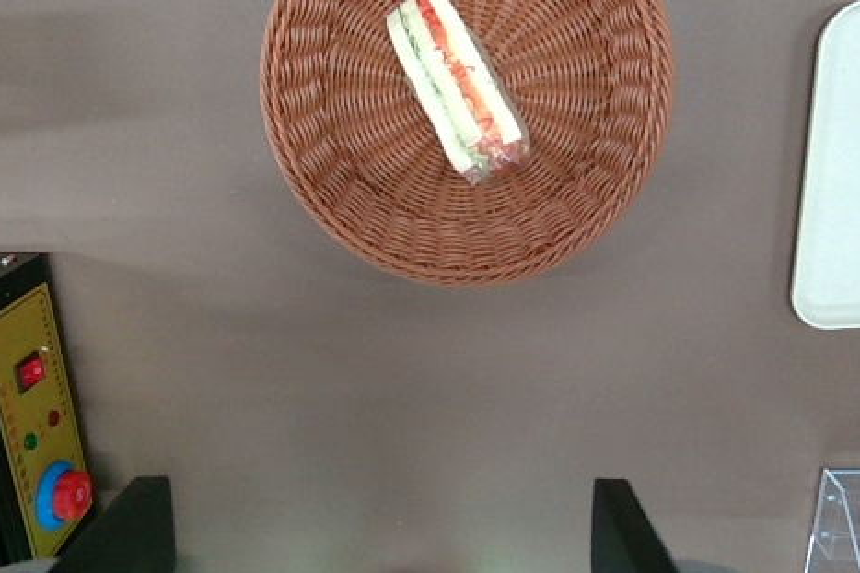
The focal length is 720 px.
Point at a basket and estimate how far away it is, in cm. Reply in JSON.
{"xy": [332, 140], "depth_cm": 56.2}
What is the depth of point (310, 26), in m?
0.52
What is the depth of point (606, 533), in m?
0.13
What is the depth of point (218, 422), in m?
0.67
